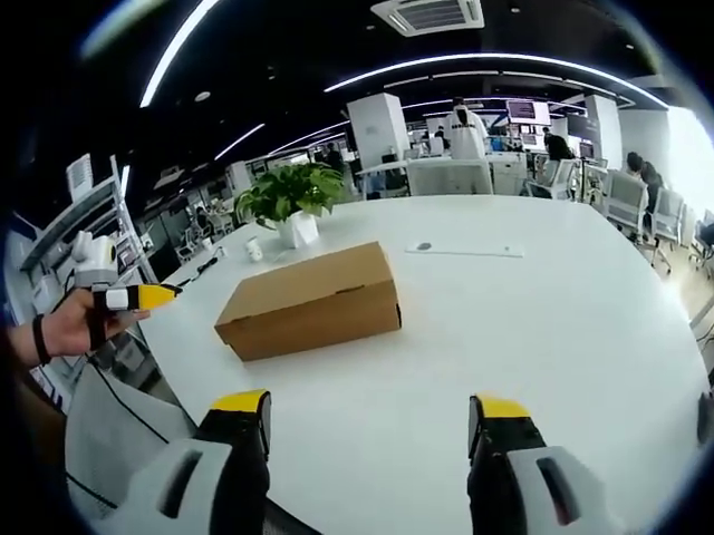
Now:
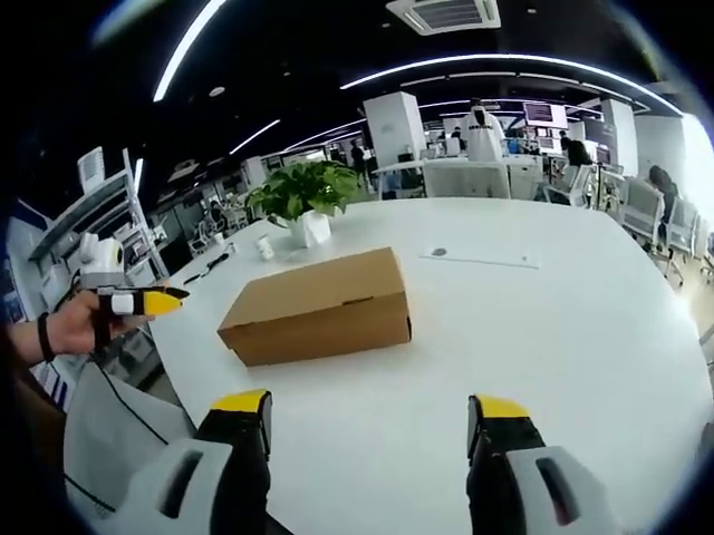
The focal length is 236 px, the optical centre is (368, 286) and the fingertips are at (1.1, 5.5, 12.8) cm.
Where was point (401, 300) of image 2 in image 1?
[389, 288]
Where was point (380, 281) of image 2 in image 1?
[370, 272]
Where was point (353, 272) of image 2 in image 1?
[343, 265]
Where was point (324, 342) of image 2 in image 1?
[317, 333]
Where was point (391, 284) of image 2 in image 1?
[380, 274]
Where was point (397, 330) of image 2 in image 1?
[387, 318]
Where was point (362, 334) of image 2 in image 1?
[353, 324]
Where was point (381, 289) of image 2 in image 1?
[371, 278]
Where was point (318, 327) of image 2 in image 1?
[311, 318]
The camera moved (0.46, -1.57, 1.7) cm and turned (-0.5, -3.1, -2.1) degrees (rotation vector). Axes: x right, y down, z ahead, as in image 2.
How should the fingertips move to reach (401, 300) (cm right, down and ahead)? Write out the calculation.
Same point in image 1: (389, 288)
Lens distortion: small
Corrected for the turn = (389, 288) rotated by (0.5, 3.1, 2.1) degrees = (402, 287)
Parallax in y = 287 − 300 = -13 px
Pixels from centre = 287 − 286 = 1 px
Depth = (focal length × move down − pixels from centre × move ahead) / parallax = (236 × (-1.57) − 1 × 1.7) / (-13) = (-370.52 − 1.7) / (-13) = -372.22 / (-13) = 28.6 cm
Right of the camera = (x − centre x) × depth / focal length = (401 − 368) × 28.6 / 236 = 4.0 cm
Down from the camera = (y − centre y) × depth / focal length = (300 − 286) × 28.6 / 236 = 1.7 cm
Offset = (right, down, depth) − fingertips = (4.0, 1.7, 28.6) − (1.1, 5.5, 12.8) = (2.9, -3.8, 15.8) cm
Between the fingers? no
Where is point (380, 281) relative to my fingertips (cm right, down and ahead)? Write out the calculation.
Same point in image 1: (370, 272)
Lens distortion: small
Corrected for the turn = (370, 272) rotated by (0.5, 3.1, 2.1) degrees = (383, 270)
Parallax in y = 270 − 281 = -11 px
Pixels from centre = 270 − 286 = -16 px
Depth = (focal length × move down − pixels from centre × move ahead) / parallax = (236 × (-1.57) − (-16) × 1.7) / (-11) = (-370.52 − (-27.2)) / (-11) = -343.32 / (-11) = 31.2 cm
Right of the camera = (x − centre x) × depth / focal length = (380 − 368) × 31.2 / 236 = 1.6 cm
Down from the camera = (y − centre y) × depth / focal length = (281 − 286) × 31.2 / 236 = -0.7 cm
Offset = (right, down, depth) − fingertips = (1.6, -0.7, 31.2) − (1.1, 5.5, 12.8) = (0.5, -6.2, 18.4) cm
Between the fingers? no
